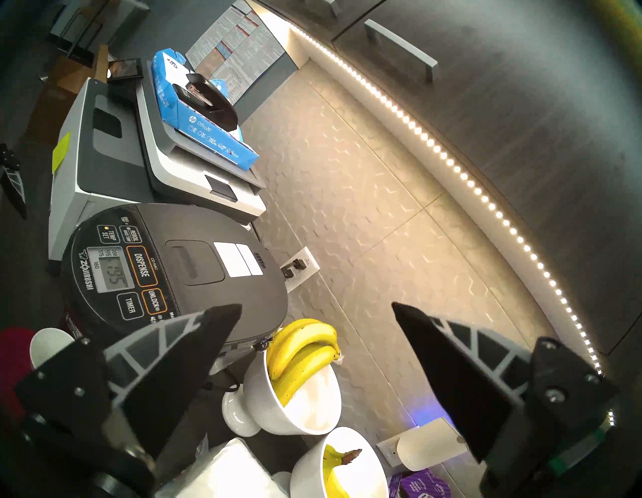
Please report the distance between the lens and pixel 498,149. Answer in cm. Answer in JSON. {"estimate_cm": 19.9}
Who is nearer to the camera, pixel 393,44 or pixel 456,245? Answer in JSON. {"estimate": "pixel 393,44"}
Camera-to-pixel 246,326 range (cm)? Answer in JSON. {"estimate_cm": 26.7}
